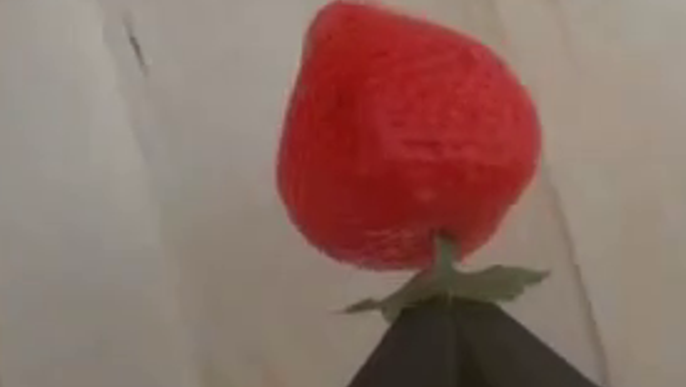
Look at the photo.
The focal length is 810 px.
* **less depth (the point at x=485, y=330 vs the point at x=652, y=335):** the point at x=485, y=330
* **distant one of the point at x=450, y=343, the point at x=36, y=335:** the point at x=36, y=335
* **the point at x=652, y=335 / the point at x=450, y=343 distance:** 13 cm
